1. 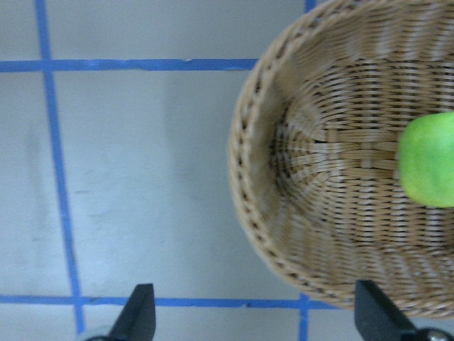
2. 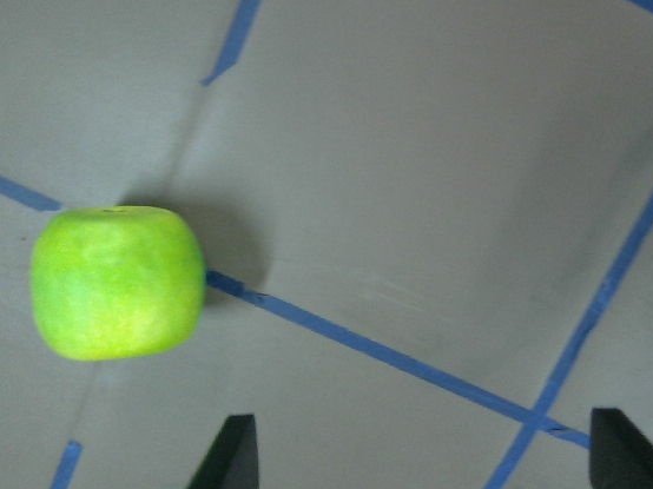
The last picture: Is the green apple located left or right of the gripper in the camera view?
left
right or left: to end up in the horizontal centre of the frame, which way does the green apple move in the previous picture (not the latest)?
left
